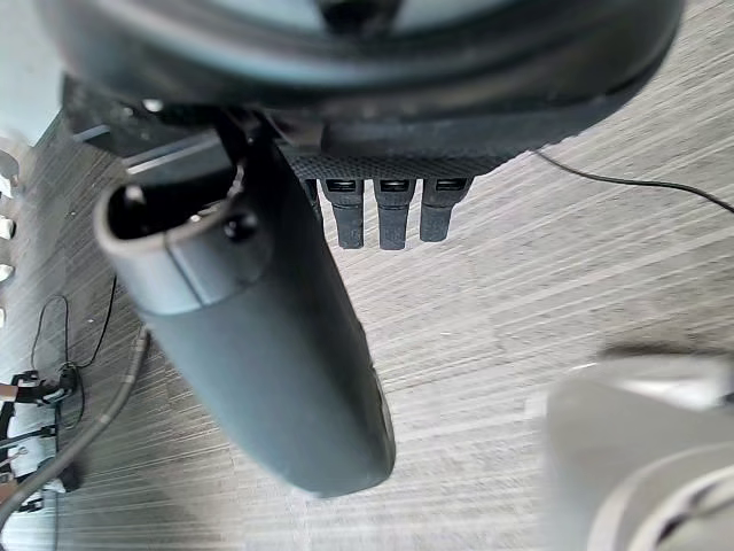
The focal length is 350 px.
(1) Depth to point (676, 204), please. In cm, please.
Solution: That's 51 centimeters.
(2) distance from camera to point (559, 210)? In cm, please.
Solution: 59 centimeters or so.
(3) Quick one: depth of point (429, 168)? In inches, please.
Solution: The depth is 3 inches.
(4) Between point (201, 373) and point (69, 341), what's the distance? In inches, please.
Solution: Best guess: 78 inches.
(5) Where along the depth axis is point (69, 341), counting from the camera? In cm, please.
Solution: 152 centimeters.
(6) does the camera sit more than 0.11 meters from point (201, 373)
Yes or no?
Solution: No
